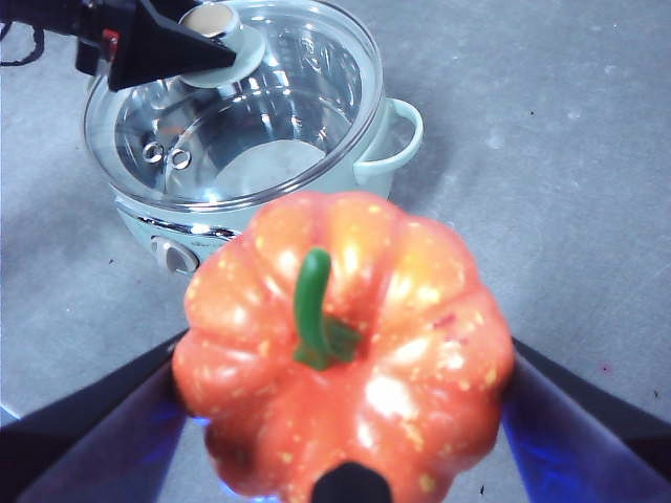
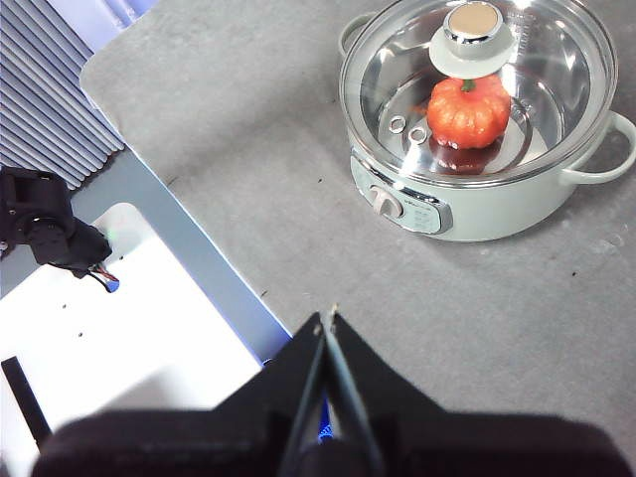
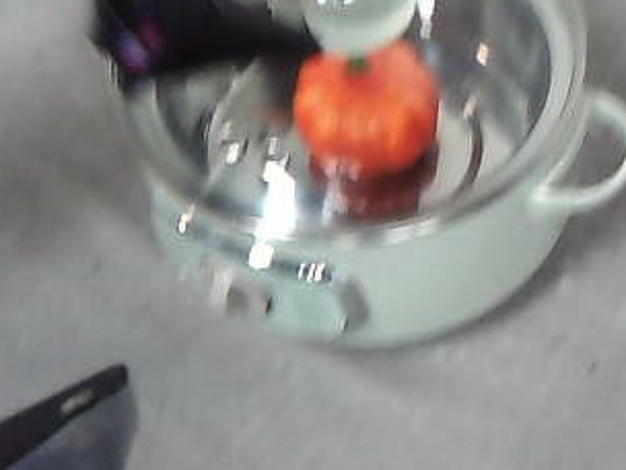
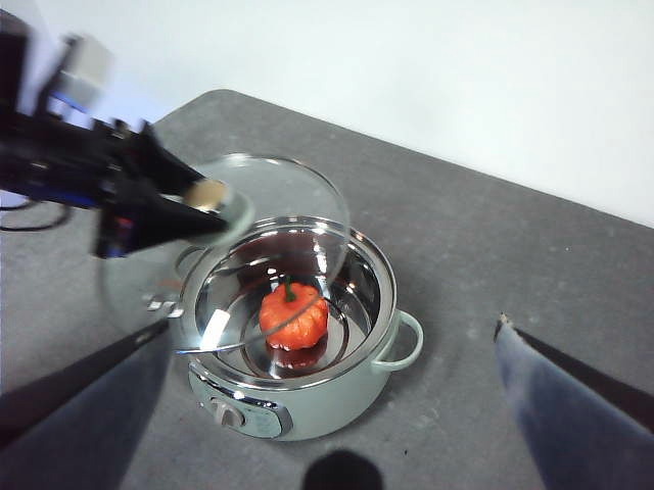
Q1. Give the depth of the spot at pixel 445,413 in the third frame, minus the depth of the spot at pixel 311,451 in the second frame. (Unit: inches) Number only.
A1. 17.3

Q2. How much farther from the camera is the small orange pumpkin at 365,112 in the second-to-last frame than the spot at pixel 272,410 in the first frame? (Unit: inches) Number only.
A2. 16.1

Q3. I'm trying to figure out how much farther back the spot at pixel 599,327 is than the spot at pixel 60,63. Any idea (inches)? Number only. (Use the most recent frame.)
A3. 11.1

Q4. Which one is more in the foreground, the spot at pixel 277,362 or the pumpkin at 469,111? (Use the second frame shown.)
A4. spot at pixel 277,362

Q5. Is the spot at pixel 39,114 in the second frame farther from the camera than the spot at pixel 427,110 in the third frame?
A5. yes

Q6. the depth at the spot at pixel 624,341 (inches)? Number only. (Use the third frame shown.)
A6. 20.2

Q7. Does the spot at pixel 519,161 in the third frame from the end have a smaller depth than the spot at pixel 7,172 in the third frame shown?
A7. yes

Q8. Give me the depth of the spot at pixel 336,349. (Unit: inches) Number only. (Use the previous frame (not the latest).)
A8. 21.3

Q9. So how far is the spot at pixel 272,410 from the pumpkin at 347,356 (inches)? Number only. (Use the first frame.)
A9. 0.7

